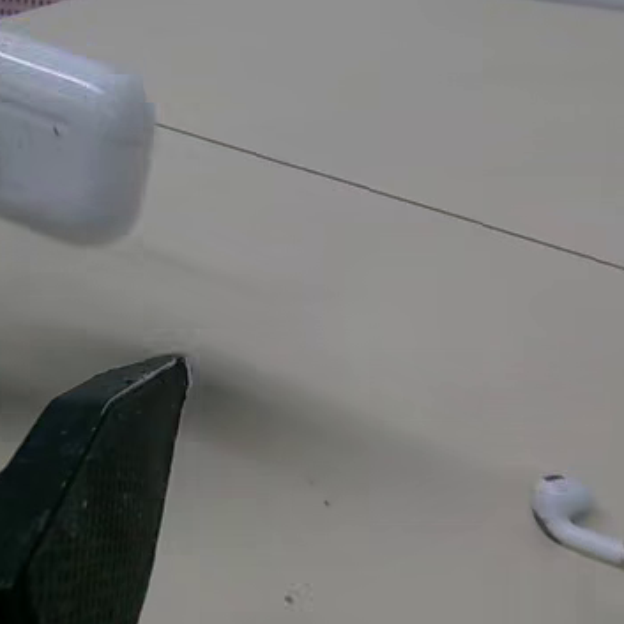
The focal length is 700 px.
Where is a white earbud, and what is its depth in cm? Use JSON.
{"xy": [559, 502], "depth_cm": 19.1}
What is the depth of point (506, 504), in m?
0.20
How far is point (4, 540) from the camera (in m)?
0.06
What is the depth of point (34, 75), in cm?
15.0
